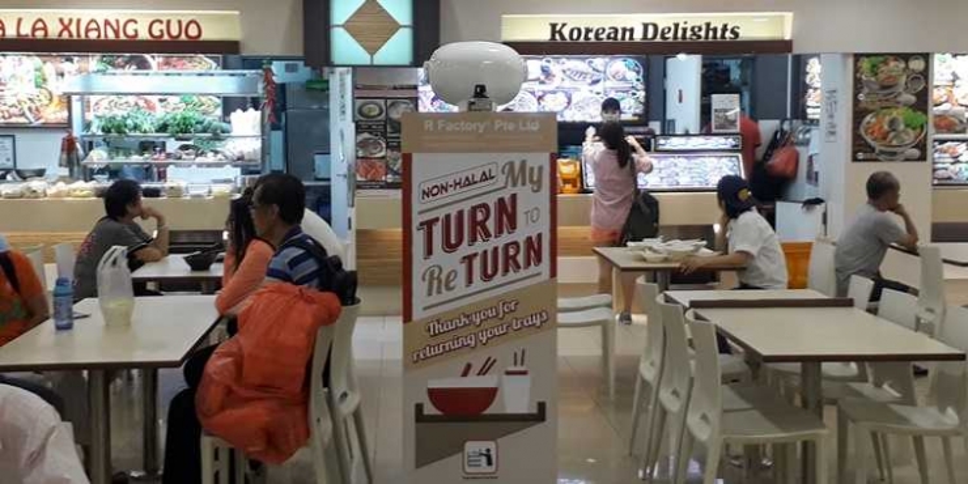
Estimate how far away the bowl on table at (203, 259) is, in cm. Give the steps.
Opposite edges: (185, 260), (218, 252)
Real size ≈ 18.8 cm
Size in pixels = √((218 − 185)² + (260 − 252)²) = 34 px
Focal length ≈ 1120 px
Distance from the camera = focal length × real size ÷ size in pixels = 1120 × 18.8 ÷ 34 = 619.3 cm
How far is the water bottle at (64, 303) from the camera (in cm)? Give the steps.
Opposite edges: (63, 276), (63, 330)
Real size ≈ 20.6 cm
Size in pixels = 330 − 276 = 54 px
Distance from the camera = focal length × real size ÷ size in pixels = 1120 × 20.6 ÷ 54 = 427.3 cm
